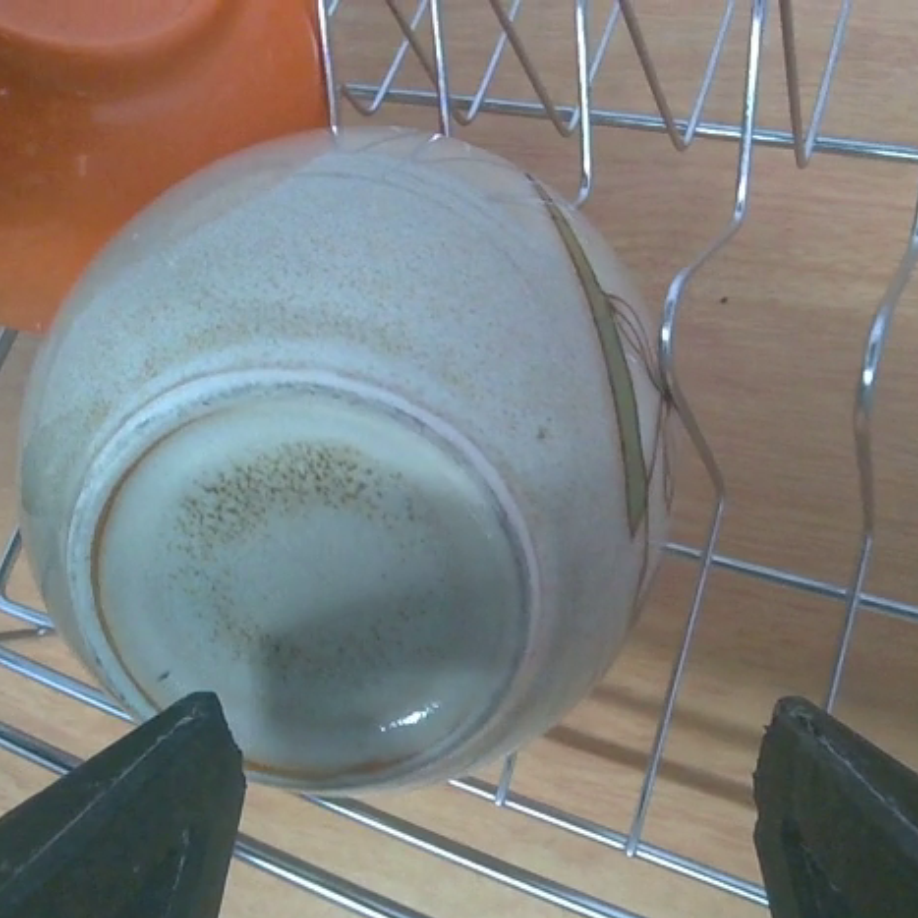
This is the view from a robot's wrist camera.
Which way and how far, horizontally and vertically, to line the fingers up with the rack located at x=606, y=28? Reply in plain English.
Aligning the claw with the rack located at x=606, y=28 in the end effector's frame takes 3.4 cm to the right and 9.1 cm up.

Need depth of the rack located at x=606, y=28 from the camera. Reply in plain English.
From where the picture was taken, the rack located at x=606, y=28 is about 24.7 cm away.

